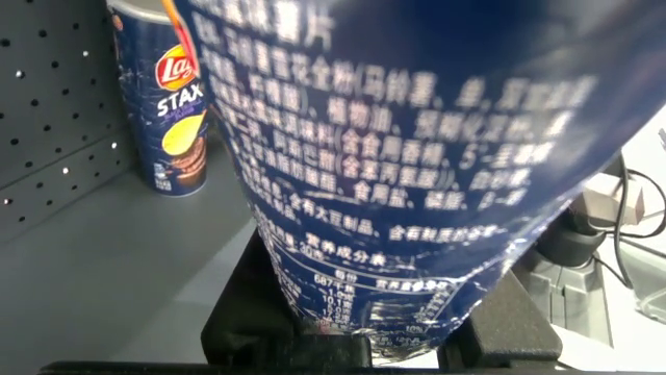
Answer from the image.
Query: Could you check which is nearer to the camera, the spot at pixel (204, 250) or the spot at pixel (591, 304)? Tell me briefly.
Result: The spot at pixel (204, 250) is closer to the camera.
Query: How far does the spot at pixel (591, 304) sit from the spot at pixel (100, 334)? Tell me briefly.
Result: Best guess: 0.485 metres.
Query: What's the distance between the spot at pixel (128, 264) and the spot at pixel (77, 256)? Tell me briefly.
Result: 0.040 metres or so.
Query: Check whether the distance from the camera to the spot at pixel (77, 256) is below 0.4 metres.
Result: Yes
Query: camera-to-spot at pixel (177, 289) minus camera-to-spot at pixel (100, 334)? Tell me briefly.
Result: Roughly 0.041 metres farther from the camera.
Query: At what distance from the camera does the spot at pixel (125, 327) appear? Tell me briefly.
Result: About 0.262 metres from the camera.
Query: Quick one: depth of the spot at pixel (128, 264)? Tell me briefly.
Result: 0.296 metres, roughly.
